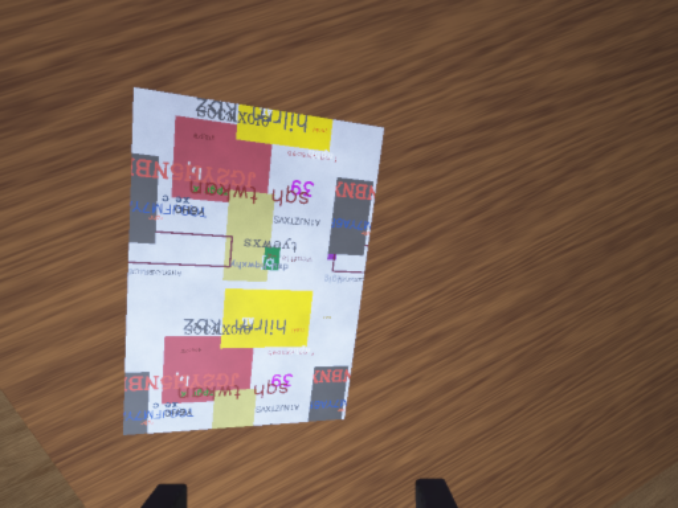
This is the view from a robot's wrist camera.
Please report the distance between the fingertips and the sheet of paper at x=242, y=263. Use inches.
11.6 inches
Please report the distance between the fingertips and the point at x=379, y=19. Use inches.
15.0 inches
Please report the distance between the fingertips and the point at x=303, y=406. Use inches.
13.6 inches
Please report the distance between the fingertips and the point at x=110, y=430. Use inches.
13.8 inches
